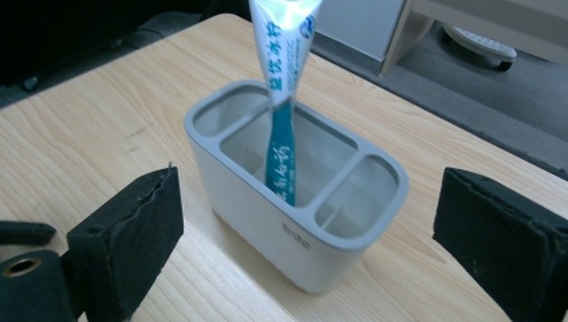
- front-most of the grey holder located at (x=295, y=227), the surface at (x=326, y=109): The grey holder located at (x=295, y=227).
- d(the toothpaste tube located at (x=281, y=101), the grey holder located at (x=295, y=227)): 7.6 cm.
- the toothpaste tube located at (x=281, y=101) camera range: 18.0 cm.
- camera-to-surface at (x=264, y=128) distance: 22.5 cm.
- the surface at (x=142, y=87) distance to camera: 38.9 cm.
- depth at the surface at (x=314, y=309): 23.6 cm.
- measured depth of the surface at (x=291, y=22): 16.7 cm.
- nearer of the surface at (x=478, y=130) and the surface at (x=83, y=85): The surface at (x=83, y=85).
